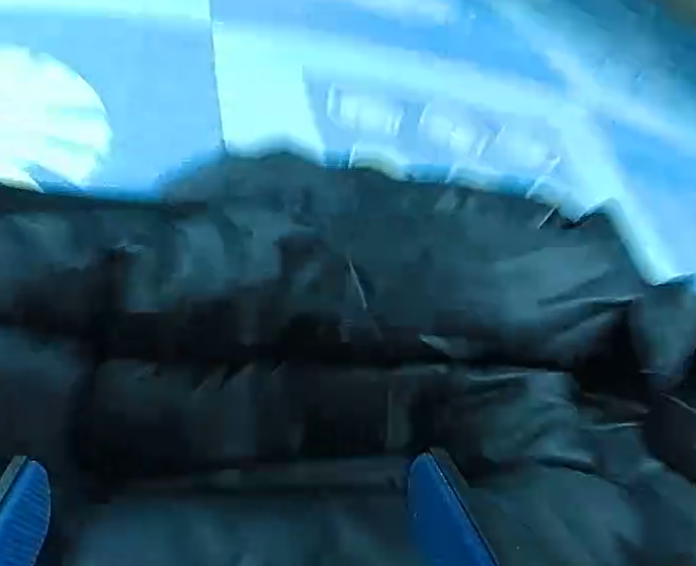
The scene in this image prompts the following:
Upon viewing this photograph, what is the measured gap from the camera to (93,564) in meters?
0.119

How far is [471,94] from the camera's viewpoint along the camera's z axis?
1.162 ft

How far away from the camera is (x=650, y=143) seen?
0.413m

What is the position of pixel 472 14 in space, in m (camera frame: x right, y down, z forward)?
(0.106, -0.211, 0.453)

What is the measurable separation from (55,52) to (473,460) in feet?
0.830

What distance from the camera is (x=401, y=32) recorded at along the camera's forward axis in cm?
38.3

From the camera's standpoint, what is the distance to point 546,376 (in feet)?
0.646

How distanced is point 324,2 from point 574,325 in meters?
0.282

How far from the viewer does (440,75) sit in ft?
1.177

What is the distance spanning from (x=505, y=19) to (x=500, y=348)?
0.380 m

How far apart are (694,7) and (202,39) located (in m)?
0.924

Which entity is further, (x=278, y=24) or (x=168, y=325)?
(x=278, y=24)

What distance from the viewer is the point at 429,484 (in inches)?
4.13

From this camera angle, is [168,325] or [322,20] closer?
[168,325]

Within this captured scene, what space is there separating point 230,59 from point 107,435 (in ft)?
0.715

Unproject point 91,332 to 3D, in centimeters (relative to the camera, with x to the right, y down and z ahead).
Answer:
(-6.5, 1.3, 14.7)

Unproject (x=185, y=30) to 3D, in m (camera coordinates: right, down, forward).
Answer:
(-0.083, -0.136, 0.304)

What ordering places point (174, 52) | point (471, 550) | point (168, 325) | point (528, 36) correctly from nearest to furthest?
point (471, 550) → point (168, 325) → point (174, 52) → point (528, 36)

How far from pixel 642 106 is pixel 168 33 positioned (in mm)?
377

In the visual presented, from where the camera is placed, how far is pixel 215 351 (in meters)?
0.159

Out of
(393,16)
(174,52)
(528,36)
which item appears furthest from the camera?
(528,36)

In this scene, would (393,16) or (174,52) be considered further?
(393,16)

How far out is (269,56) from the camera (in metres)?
0.309
